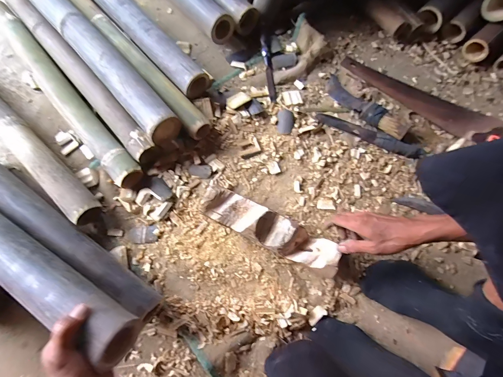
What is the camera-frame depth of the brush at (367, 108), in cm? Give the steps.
Edges: (327, 84), (405, 135)
True size parallel to the image plane ≈ 23.3 cm
Size in the image = sqrt((405 - 327)^2 + (135 - 84)^2) = 93 px
Focal length ≈ 270 px
Depth = focal length * true size / size in the image = 270 * 23.3 / 93 = 67.6 cm
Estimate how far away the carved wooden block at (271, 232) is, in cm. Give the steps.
Edges: (204, 196), (338, 263)
True size parallel to the image plane ≈ 31.1 cm
Size in the image = sqrt((338 - 204)^2 + (263 - 196)^2) = 150 px
Depth = focal length * true size / size in the image = 270 * 31.1 / 150 = 56.0 cm
